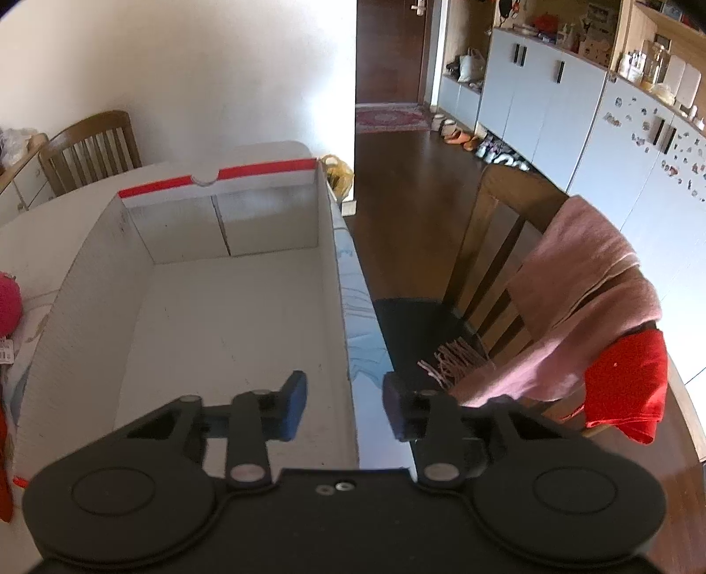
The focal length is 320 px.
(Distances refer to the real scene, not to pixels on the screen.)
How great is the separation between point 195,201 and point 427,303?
22.10 inches

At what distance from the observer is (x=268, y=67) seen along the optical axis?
95.3 cm

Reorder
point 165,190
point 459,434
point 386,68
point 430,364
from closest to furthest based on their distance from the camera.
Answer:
point 459,434, point 165,190, point 430,364, point 386,68

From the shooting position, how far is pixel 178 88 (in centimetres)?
90.5

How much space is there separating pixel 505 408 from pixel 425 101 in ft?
10.880

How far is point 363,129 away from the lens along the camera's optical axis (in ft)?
7.603

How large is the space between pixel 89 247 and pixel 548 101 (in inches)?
84.17

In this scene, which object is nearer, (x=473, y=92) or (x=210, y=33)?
(x=210, y=33)

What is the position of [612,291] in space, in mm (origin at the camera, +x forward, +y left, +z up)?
(308, -331, 13)

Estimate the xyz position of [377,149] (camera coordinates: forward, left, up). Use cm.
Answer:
(210.8, -22.0, 105.4)

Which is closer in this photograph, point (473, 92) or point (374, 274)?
point (374, 274)

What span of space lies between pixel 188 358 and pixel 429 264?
126.2cm

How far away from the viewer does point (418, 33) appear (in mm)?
2170

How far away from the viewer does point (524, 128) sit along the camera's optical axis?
1.673m

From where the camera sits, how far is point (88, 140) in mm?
851

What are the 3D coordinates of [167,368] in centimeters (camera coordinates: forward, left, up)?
(26.0, 16.1, -5.9)

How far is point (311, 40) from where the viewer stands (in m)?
0.904

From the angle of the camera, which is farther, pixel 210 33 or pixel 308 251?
pixel 210 33

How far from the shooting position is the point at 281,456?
0.220m

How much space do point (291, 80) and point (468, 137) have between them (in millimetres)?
1686

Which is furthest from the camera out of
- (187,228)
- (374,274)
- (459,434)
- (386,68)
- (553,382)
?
(386,68)

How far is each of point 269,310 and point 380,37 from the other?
300.4cm

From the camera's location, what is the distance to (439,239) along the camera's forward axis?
151.1cm
